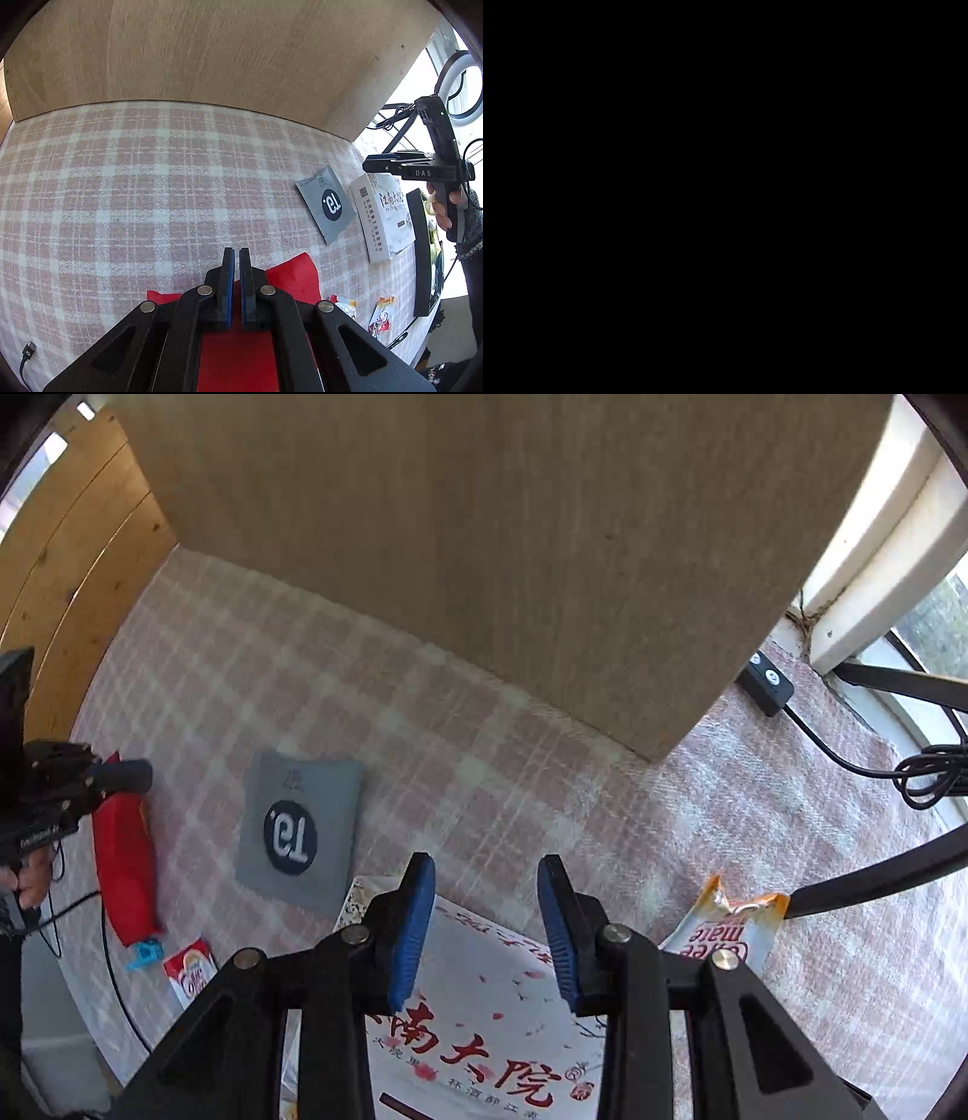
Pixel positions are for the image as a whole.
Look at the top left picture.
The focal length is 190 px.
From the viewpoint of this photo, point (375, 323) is 6.2 in away.
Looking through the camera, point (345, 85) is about 6.2 in away.
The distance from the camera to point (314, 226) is 6.4 in.
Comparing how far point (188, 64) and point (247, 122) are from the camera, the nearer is point (188, 64).
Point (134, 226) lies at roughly 4.3 in from the camera.
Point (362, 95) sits 6.7 in from the camera.
